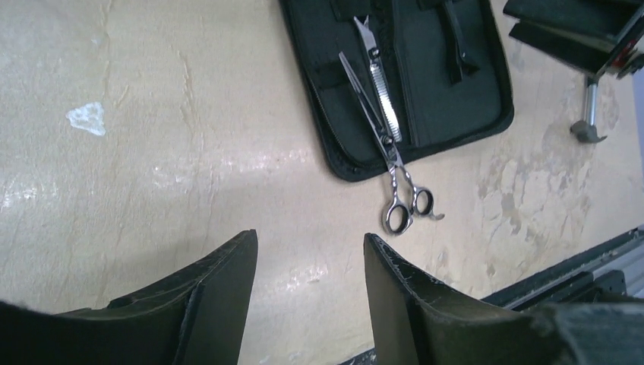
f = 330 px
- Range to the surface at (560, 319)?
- 3.2 cm
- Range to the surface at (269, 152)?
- 21.7 cm
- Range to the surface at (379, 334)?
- 10.8 cm
